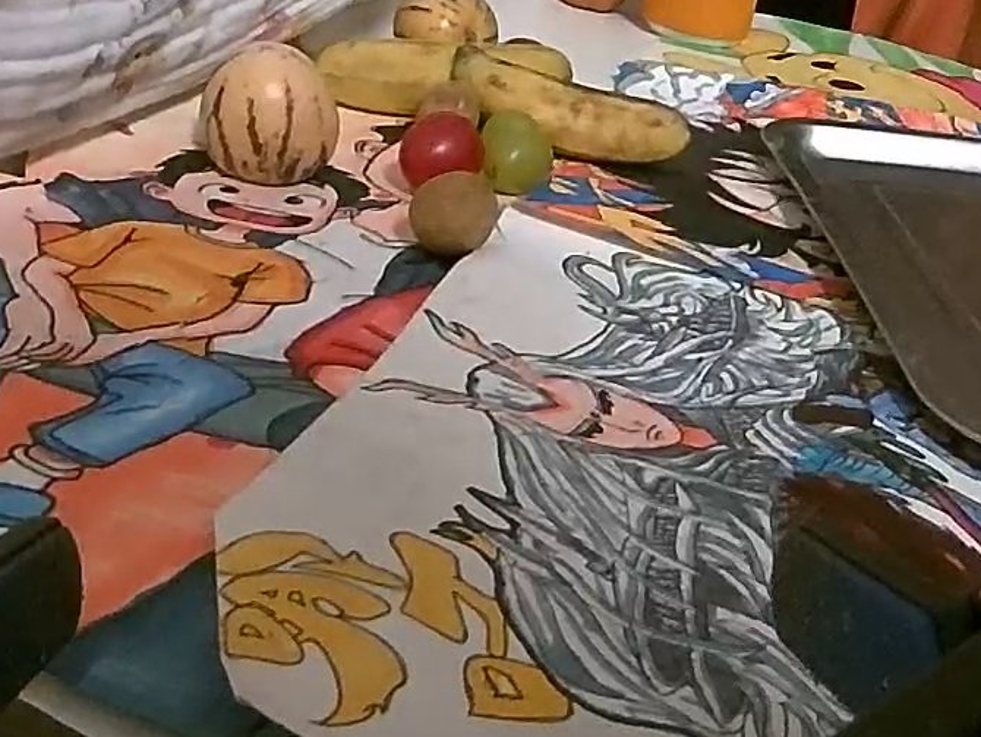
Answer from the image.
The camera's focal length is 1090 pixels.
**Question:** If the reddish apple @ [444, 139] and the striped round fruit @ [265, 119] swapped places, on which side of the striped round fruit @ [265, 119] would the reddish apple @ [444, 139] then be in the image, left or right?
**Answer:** Left

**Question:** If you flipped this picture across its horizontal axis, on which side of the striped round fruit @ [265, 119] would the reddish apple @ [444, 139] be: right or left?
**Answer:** Right

